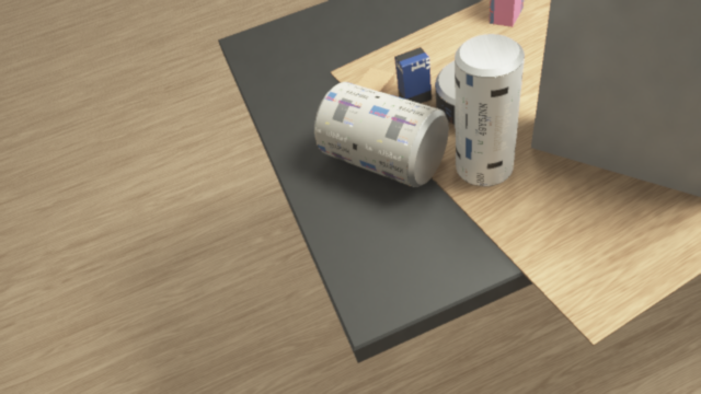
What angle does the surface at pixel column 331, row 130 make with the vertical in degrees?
30
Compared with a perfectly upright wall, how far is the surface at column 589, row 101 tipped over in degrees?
0
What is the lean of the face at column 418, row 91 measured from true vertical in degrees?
0
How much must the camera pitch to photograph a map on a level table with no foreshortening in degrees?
41
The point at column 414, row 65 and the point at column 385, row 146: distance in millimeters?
122
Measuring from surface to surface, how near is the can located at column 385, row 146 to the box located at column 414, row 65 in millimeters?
38
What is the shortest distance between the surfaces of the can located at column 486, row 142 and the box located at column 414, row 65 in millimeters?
89
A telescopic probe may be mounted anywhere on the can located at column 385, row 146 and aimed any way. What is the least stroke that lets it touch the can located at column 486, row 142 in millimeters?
11
